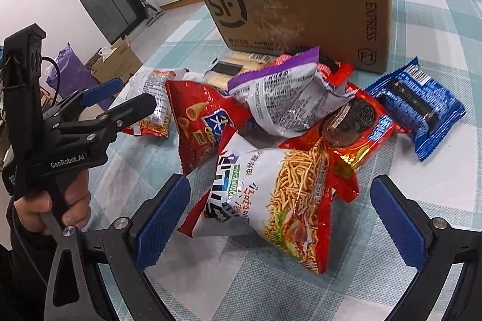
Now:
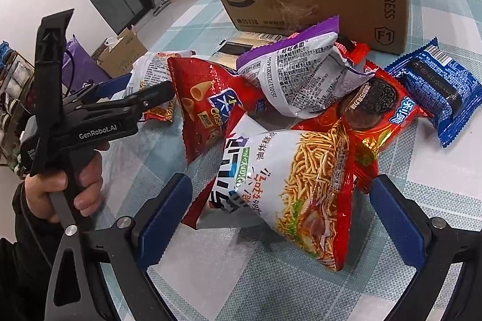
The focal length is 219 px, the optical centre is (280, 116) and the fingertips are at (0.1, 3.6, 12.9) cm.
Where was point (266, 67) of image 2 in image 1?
[254, 92]
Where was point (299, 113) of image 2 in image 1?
[284, 132]
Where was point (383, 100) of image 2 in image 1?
[362, 119]
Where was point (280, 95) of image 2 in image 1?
[267, 117]
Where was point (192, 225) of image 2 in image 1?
[189, 233]
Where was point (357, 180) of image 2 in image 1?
[337, 193]
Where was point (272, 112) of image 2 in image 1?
[260, 131]
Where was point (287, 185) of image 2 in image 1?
[272, 197]
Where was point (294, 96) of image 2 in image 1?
[280, 117]
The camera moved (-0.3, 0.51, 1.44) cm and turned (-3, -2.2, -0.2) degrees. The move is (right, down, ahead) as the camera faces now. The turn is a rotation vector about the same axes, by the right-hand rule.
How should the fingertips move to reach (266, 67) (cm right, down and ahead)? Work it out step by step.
In image 1: (254, 92)
Lens distortion: too large to triangulate
Depth by eye ≈ 12.4 cm
Right of the camera = (x - centre x) * depth / focal length = (266 - 280) * 12.4 / 219 = -0.8 cm
Down from the camera = (y - centre y) * depth / focal length = (67 - 116) * 12.4 / 219 = -2.8 cm
From the fingertips = (right, down, depth) - fingertips = (-0.8, -2.8, 12.4) - (0.1, 3.6, 12.9) = (-0.9, -6.4, -0.5) cm
Between the fingers? no
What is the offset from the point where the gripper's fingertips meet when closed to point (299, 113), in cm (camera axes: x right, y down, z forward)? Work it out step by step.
In image 1: (284, 132)
Lens distortion: small
With the camera's turn undone = (284, 132) rotated by (3, 2.2, 0.2) degrees = (292, 121)
Shift in y = 121 - 113 = 8 px, too small to triangulate
Depth by eye ≈ 13.6 cm
Right of the camera = (x - centre x) * depth / focal length = (299 - 280) * 13.6 / 219 = 1.2 cm
Down from the camera = (y - centre y) * depth / focal length = (113 - 116) * 13.6 / 219 = -0.2 cm
From the fingertips = (right, down, depth) - fingertips = (1.2, -0.2, 13.6) - (0.1, 3.6, 12.9) = (1.1, -3.8, 0.7) cm
Between the fingers? no
